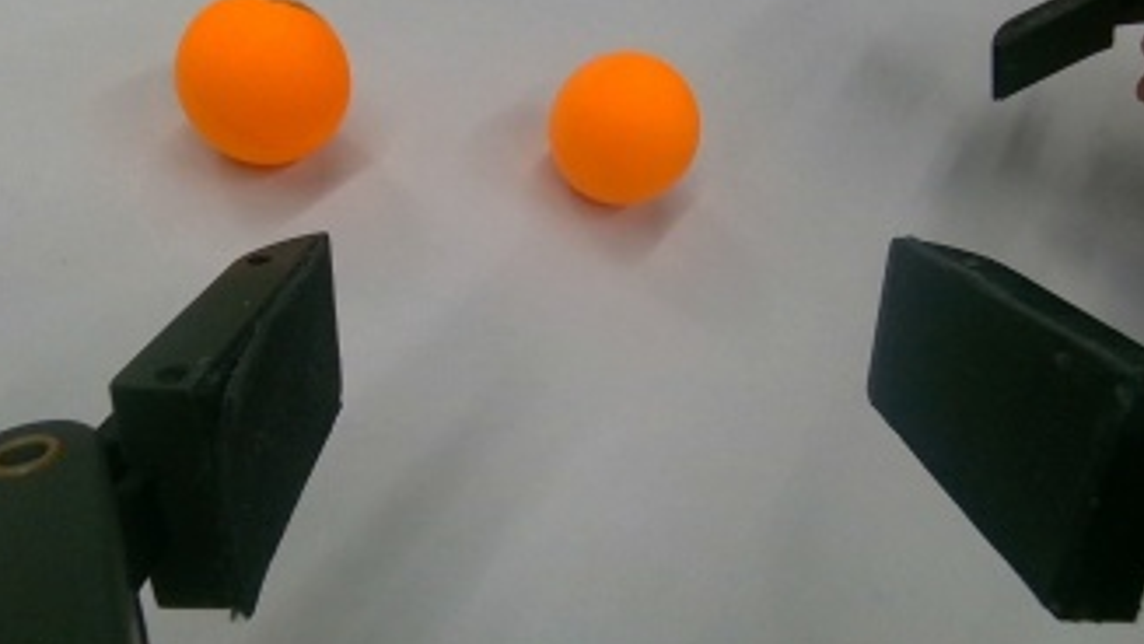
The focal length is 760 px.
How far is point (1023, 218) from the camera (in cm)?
26.2
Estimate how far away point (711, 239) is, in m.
0.218
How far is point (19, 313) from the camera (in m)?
0.154
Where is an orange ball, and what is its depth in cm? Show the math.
Pixel: (264, 82)
Edge pixels: (176, 77), (348, 77)
Size in the image = 348 - 176 = 172 px
Physical size ≈ 3.8 cm
Depth = focal length * physical size / size in the image = 760 * 3.8 / 172 = 16.8 cm
